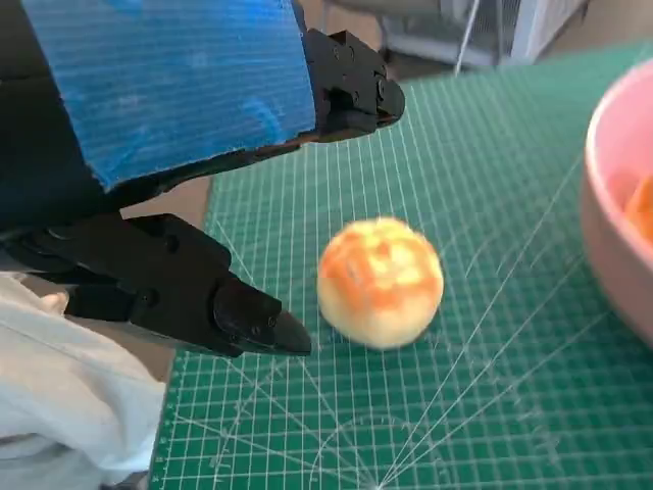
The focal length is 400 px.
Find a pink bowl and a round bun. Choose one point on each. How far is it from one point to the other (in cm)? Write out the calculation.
Pink bowl: at (619, 133), depth: about 21.7 cm
Round bun: at (380, 273), depth: about 22.0 cm
Difference in the image plane: about 15.2 cm
Depth difference = 22.0 - 21.7 = 0.3 cm
Distance = sqrt(difference in the image plane^2 + depth difference^2) = sqrt(15.2^2 + 0.3^2) = 15.2 cm
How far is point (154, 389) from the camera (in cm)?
59.1
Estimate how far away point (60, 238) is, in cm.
6.7
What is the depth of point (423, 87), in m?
0.40
